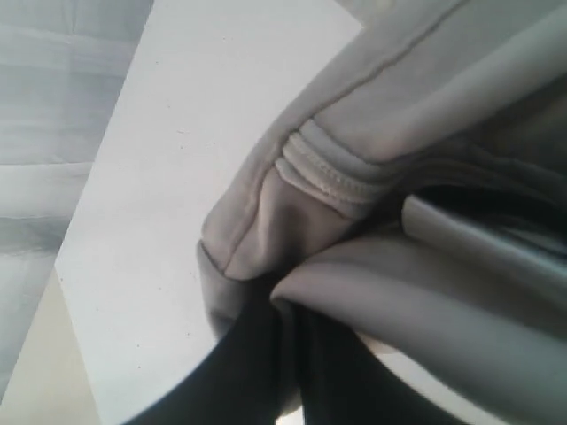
distance from camera to pixel (110,359), in inches? 25.4 in
Not the pixel distance, the real one: how far is pixel (115,114) from pixel (77,146), in inches? 5.5 in
Pixel (114,121) and pixel (295,305): which one is nearer to the camera? Pixel (295,305)
Give me the direct distance from pixel (114,121) to pixel (295,305). (Unit: inches) 23.5 in
